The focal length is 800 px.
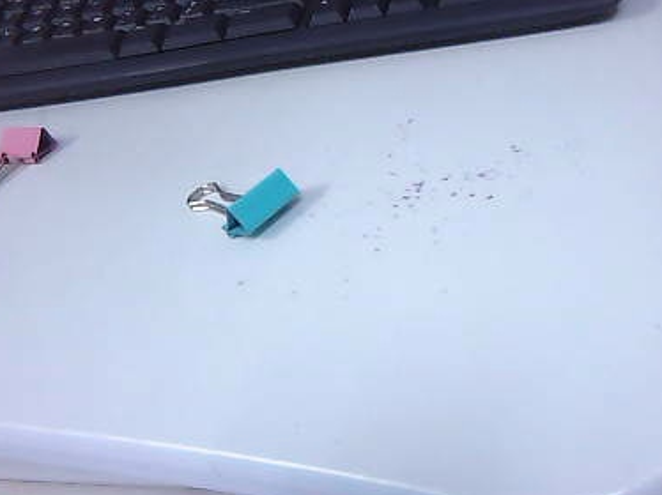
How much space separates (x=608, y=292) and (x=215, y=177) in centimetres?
17.2

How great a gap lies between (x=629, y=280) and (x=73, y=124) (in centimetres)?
29.0

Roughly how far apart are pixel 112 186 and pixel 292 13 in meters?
0.119

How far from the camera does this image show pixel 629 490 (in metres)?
0.172

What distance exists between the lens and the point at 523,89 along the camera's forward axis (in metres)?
0.315

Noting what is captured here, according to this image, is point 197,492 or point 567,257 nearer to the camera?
point 567,257

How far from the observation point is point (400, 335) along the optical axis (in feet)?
0.753

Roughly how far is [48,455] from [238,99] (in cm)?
19.1

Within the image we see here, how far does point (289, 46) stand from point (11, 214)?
5.55 inches

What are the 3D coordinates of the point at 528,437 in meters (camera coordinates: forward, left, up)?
(0.190, -0.047, -0.046)

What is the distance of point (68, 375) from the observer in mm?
260

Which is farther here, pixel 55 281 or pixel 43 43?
pixel 43 43

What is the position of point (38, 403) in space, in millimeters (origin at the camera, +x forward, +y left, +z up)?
(254, 87, -47)

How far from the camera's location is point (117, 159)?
36.6 centimetres

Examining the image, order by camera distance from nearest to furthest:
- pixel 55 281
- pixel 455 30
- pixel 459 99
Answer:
pixel 55 281, pixel 459 99, pixel 455 30

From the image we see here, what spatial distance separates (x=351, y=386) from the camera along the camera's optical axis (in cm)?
22.0

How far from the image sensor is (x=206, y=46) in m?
0.397

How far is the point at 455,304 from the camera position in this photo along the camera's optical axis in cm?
23.2

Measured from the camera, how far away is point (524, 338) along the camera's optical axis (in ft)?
0.702

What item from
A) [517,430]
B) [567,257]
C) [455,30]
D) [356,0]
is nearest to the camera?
[517,430]

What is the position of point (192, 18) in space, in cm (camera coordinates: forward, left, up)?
(41.4, 6.9, 11.6)

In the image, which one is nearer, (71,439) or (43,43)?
(71,439)

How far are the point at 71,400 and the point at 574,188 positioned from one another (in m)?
0.169
